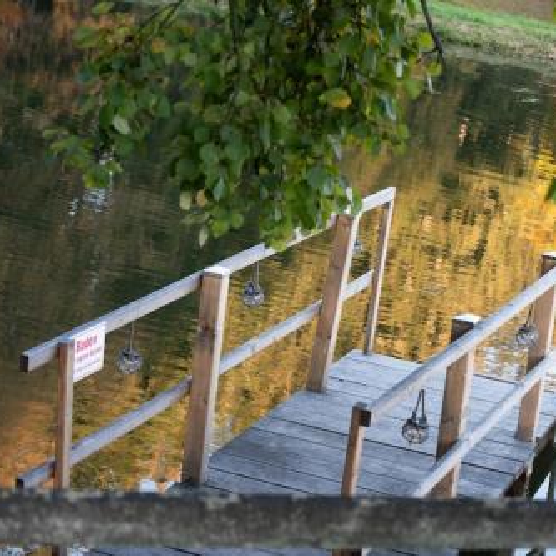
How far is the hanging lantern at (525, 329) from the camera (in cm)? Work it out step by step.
Edge pixels: (532, 309), (515, 341)
True size ~ 18.2 cm
Apparent size = sqrt((532 - 515)**2 + (341 - 309)**2) = 36 px
Focal length ~ 2880 px
Distance = focal length * true size / apparent size = 2880 * 18.2 / 36 = 1456.0 cm
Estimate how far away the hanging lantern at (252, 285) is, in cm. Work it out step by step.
Edge pixels: (253, 264), (260, 305)
True size ~ 19.8 cm
Apparent size = sqrt((260 - 253)**2 + (305 - 264)**2) = 42 px
Distance = focal length * true size / apparent size = 2880 * 19.8 / 42 = 1357.7 cm
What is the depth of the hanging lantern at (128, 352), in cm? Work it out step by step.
Edge pixels: (135, 325), (118, 369)
True size ~ 19.1 cm
Apparent size = sqrt((135 - 118)**2 + (369 - 325)**2) = 47 px
Distance = focal length * true size / apparent size = 2880 * 19.1 / 47 = 1170.4 cm
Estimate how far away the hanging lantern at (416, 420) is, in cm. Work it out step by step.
Edge pixels: (425, 390), (403, 437)
True size ~ 21.7 cm
Apparent size = sqrt((425 - 403)**2 + (437 - 390)**2) = 52 px
Distance = focal length * true size / apparent size = 2880 * 21.7 / 52 = 1201.8 cm
